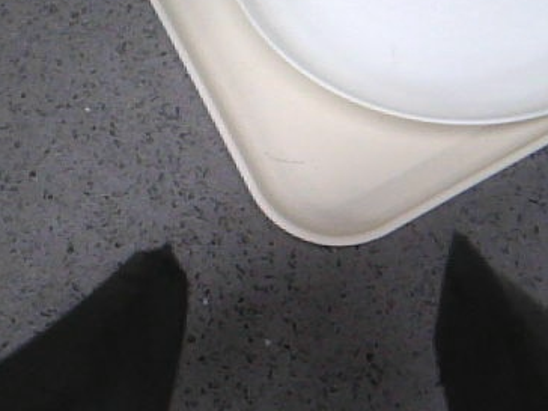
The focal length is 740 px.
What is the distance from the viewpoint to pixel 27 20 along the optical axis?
11.70 inches

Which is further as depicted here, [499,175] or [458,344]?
[499,175]

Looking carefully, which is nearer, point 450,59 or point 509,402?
point 509,402

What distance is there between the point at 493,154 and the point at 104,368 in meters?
0.197

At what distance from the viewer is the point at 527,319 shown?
0.095 m

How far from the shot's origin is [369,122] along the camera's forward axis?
0.267 m

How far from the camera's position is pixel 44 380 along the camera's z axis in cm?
8.2

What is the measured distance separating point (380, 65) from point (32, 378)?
0.694 feet

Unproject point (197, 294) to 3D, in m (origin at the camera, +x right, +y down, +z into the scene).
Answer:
(-0.026, 0.030, 0.260)

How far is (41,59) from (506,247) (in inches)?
7.46

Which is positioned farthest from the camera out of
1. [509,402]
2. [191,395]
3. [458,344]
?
[191,395]

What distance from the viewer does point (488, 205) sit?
255 millimetres

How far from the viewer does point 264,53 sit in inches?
11.02

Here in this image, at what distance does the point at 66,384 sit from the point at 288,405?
17.4 cm

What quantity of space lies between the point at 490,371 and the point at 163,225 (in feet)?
0.596

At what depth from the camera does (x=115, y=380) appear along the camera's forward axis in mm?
95

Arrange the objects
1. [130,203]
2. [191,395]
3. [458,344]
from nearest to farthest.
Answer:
1. [458,344]
2. [191,395]
3. [130,203]

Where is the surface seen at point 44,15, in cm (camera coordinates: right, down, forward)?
(-9.2, -7.6, 29.7)

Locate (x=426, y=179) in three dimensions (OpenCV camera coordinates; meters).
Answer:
(0.054, -0.009, 0.259)

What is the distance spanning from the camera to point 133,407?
4.02 inches

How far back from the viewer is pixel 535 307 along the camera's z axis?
0.098m

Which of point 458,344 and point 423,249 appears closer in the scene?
point 458,344

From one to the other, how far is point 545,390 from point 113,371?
0.167ft
